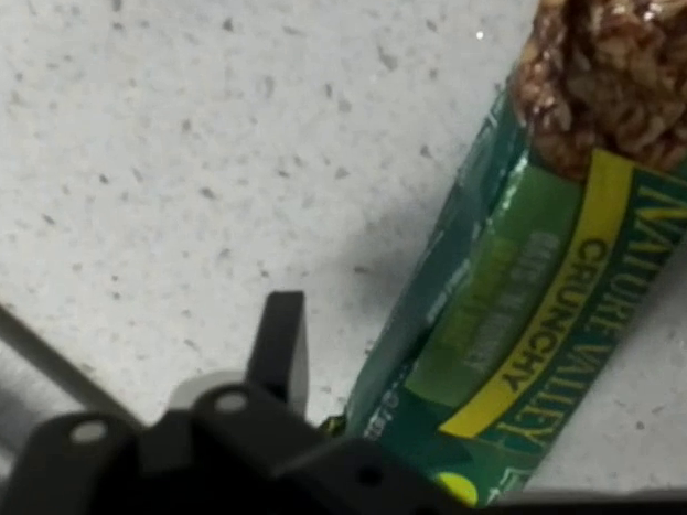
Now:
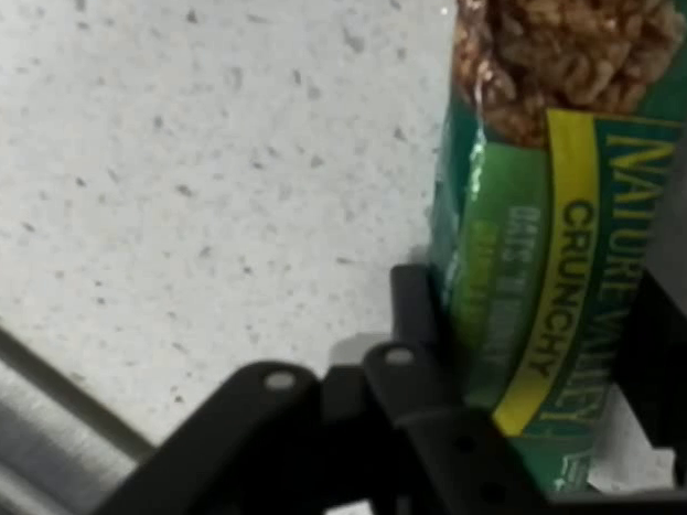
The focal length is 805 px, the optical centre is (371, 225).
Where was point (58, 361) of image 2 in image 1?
[69, 351]
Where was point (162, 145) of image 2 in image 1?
[189, 147]
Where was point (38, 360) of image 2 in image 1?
[48, 349]
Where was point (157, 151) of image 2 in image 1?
[183, 154]
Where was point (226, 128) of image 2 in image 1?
[254, 135]
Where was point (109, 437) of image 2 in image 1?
hidden
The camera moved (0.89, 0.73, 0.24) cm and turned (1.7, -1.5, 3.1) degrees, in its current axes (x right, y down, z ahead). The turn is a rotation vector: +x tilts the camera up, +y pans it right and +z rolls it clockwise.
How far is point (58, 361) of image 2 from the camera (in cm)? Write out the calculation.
Same point in image 1: (69, 351)
Lens distortion: small
With the camera's turn undone = (69, 351) rotated by (-1.7, 1.5, -3.1) degrees = (99, 390)
Disparity in x = 99 − 58 = 41 px
Pixels from centre = 99 − 371 = -272 px
Depth = (focal length × move right − pixels from centre × move ahead) / disparity = (805 × 0.89 − (-272) × 0.24) / 41 = (716.45 − (-65.28)) / 41 = 781.73 / 41 = 19.1 cm
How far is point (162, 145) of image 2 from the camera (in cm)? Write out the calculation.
Same point in image 1: (189, 147)
Lens distortion: small
With the camera's turn undone = (189, 147) rotated by (-1.7, 1.5, -3.1) degrees = (208, 181)
Disparity in x = 208 − 162 = 46 px
Pixels from centre = 208 − 371 = -163 px
Depth = (focal length × move right − pixels from centre × move ahead) / disparity = (805 × 0.89 − (-163) × 0.24) / 46 = (716.45 − (-39.12)) / 46 = 755.57 / 46 = 16.4 cm
